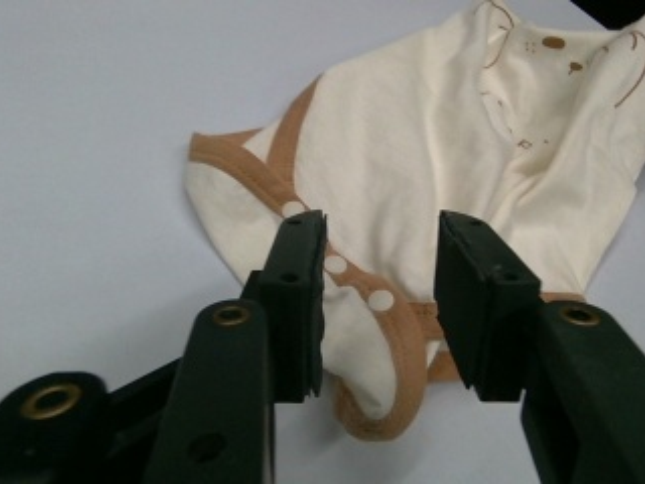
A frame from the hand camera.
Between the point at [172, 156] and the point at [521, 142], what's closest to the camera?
point at [172, 156]
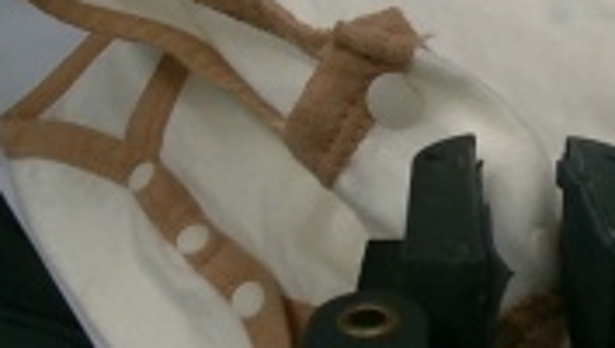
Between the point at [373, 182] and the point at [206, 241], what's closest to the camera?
point at [373, 182]
